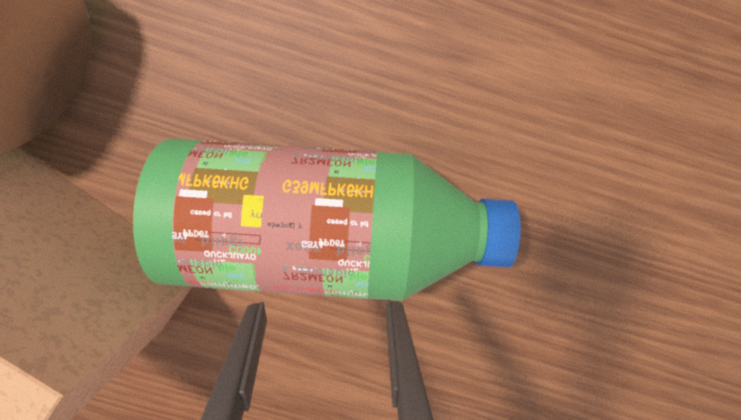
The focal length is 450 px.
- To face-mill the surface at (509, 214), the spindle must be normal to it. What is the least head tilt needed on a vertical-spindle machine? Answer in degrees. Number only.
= 47
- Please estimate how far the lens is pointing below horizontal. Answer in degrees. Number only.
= 78
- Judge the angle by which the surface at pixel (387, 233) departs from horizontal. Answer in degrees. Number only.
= 11
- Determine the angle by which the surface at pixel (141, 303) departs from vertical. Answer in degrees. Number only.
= 0
